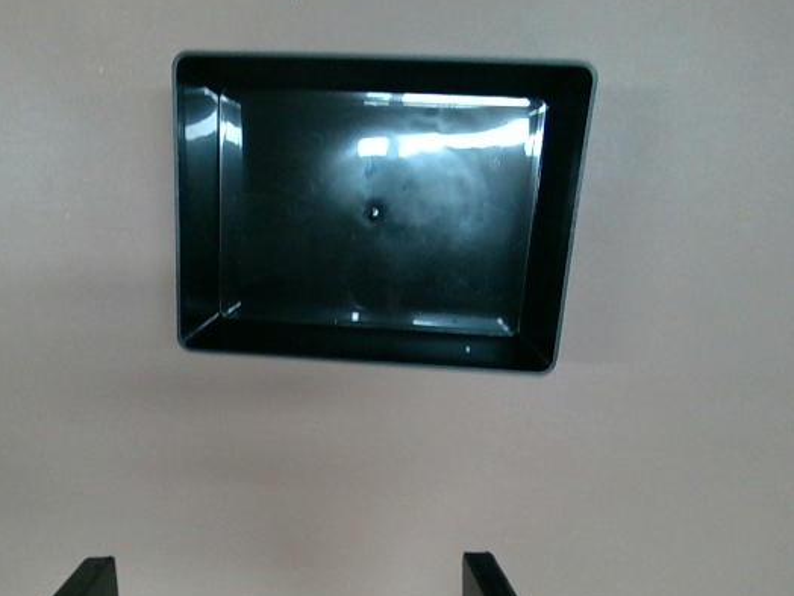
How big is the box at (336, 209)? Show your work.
Actual span: about 32.9 cm
Endpoints: (177, 204), (574, 218)
Span in the image = sqrt((574 - 177)^2 + (218 - 204)^2) = 397 px
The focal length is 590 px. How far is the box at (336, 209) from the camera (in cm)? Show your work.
Depth = focal length * actual span / span in the image = 590 * 32.9 / 397 = 48.9 cm
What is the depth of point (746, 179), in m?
0.52
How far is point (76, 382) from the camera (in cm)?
64.4
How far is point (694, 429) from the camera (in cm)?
58.6
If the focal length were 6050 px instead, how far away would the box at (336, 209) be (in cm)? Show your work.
Depth = focal length * actual span / span in the image = 6050 * 32.9 / 397 = 501.4 cm
